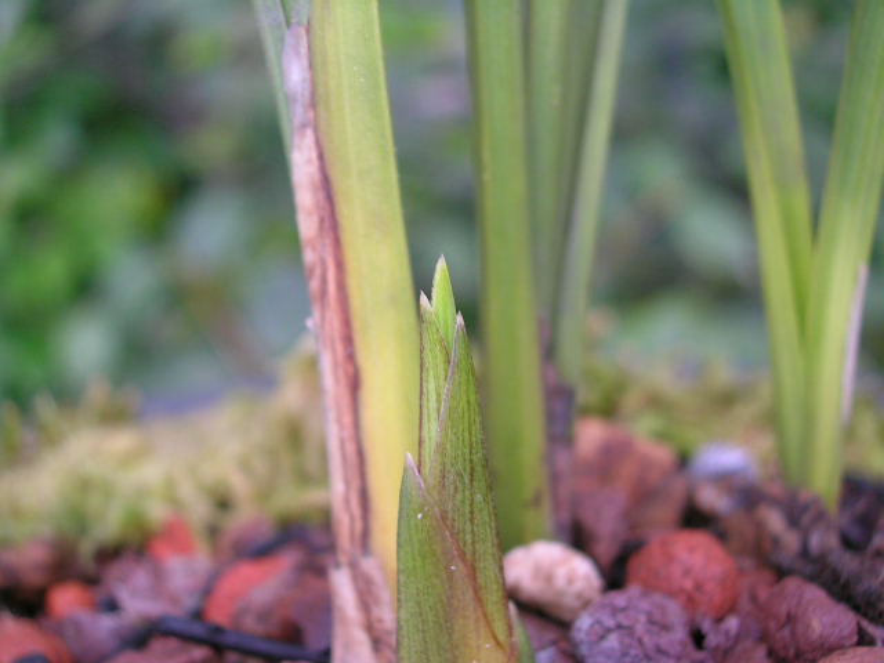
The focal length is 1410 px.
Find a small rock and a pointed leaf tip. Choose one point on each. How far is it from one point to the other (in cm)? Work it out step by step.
Small rock: at (622, 488), depth ≈ 19.7 cm
Pointed leaf tip: at (444, 300), depth ≈ 13.0 cm
Offset in the image plane ≈ 3.5 cm
Depth offset = 19.7 - 13.0 = 6.7 cm
Total distance = √(offset in the image plane² + depth offset²) = √(3.5² + 6.7²) = 7.6 cm
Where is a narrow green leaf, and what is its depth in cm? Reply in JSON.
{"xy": [470, 486], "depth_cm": 13.5}
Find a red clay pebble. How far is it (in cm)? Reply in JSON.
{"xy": [688, 572], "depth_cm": 16.2}
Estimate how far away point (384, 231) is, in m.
0.145
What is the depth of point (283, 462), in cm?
23.5
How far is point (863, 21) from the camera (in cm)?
15.6
